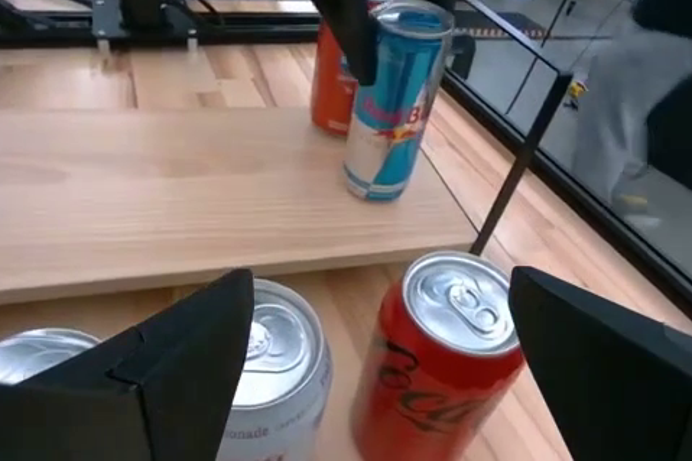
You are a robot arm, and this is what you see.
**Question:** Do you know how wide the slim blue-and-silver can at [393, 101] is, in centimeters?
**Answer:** 5.0 centimeters

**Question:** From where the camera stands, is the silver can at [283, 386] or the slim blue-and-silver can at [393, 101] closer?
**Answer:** the silver can

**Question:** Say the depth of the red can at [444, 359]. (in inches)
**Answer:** 6.9 inches

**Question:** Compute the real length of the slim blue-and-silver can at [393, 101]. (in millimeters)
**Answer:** 138 millimeters

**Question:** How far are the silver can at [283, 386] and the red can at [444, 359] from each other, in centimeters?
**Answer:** 6.1 centimeters

